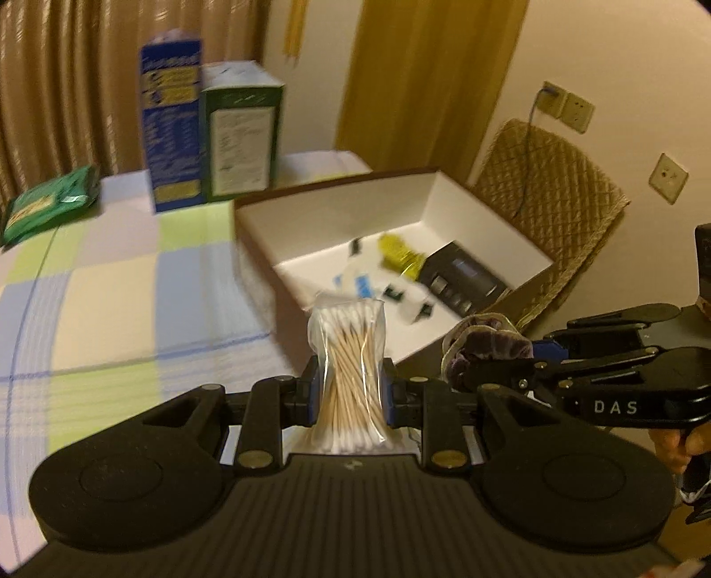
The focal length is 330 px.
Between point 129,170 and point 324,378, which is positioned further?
point 129,170

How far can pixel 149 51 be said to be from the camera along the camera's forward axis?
0.945 ft

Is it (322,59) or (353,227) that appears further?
(322,59)

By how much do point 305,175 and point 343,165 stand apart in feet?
0.342

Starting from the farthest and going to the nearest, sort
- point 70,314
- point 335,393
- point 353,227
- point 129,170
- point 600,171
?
1. point 129,170
2. point 600,171
3. point 353,227
4. point 70,314
5. point 335,393

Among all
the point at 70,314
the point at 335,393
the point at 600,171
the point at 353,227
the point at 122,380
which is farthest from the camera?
the point at 600,171

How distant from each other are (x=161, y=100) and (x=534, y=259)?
0.561m

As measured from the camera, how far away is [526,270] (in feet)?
1.392

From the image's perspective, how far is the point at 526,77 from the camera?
0.704 metres

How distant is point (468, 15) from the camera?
0.579 meters

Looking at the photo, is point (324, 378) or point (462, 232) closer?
point (324, 378)

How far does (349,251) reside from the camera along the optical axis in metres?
0.483

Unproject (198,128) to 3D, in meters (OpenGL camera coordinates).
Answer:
(-0.226, 0.227, -0.409)

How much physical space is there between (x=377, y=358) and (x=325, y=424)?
36 mm

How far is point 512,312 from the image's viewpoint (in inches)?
15.01

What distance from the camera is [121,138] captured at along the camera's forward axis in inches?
41.10

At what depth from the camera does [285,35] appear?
32.66 inches

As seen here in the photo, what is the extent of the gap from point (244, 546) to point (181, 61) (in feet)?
1.607

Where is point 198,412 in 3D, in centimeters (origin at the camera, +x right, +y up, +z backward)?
(-3.8, -3.2, -7.1)

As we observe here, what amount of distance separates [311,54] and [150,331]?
0.802 metres

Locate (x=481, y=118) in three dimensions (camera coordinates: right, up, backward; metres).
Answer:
(0.386, 0.496, -0.854)

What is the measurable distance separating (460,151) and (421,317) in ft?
2.335

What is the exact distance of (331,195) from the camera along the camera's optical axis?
16.18 inches
